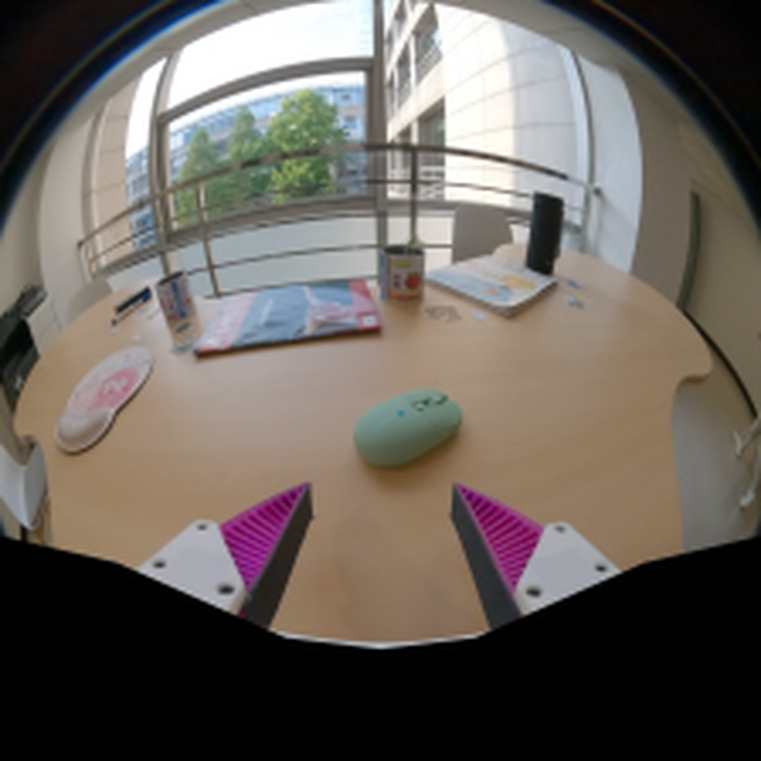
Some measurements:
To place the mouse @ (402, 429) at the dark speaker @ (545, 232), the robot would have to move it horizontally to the right in the image.
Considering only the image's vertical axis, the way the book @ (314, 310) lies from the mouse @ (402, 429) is up.
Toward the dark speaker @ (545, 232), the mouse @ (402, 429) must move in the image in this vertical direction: up.
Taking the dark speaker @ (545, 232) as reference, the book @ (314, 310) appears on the left side in the photo.
